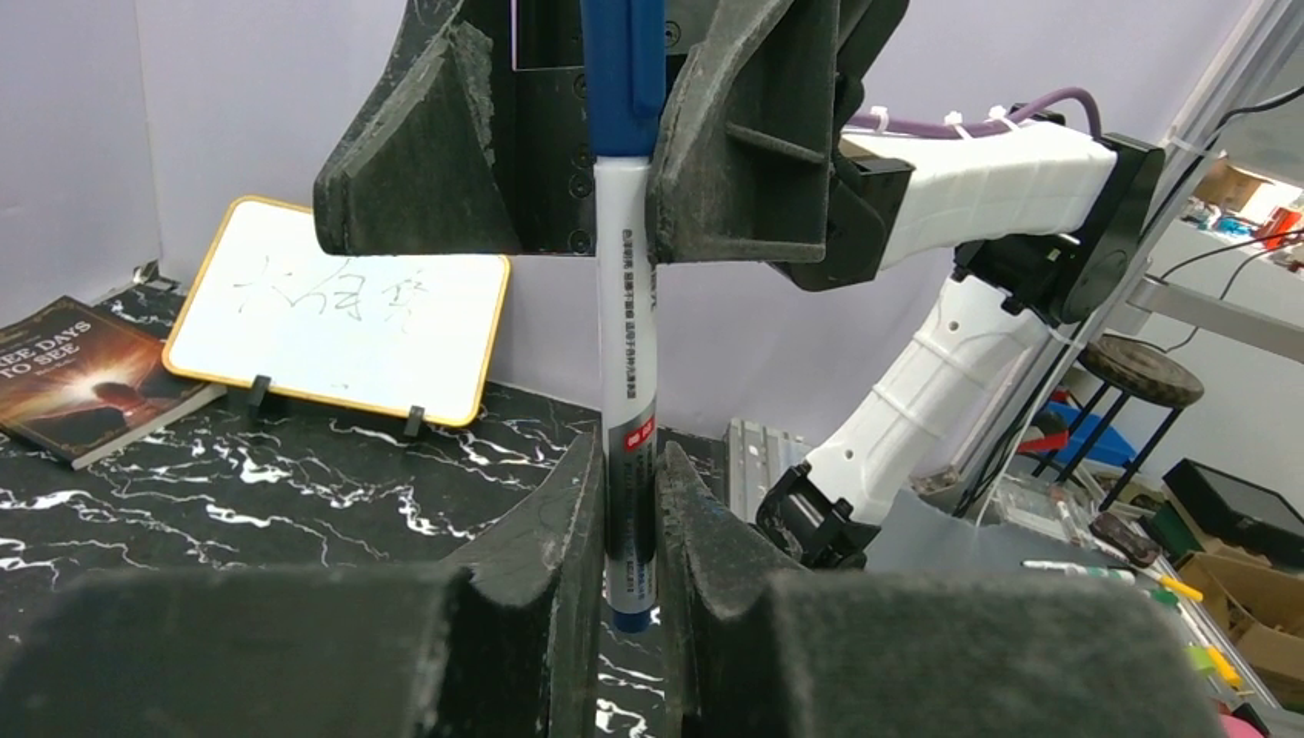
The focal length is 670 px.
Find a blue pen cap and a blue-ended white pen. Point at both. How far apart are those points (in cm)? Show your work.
Blue pen cap: at (640, 31), depth ≈ 9.9 cm
Blue-ended white pen: at (631, 457), depth ≈ 12.5 cm
Difference across the image ≈ 6.7 cm
Depth difference = 12.5 − 9.9 = 2.6 cm
Straight-line distance = √(difference across the image² + depth difference²) = √(6.7² + 2.6²) = 7.2 cm
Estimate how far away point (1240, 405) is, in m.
2.259
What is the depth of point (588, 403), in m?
0.815
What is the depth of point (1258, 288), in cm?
222.1
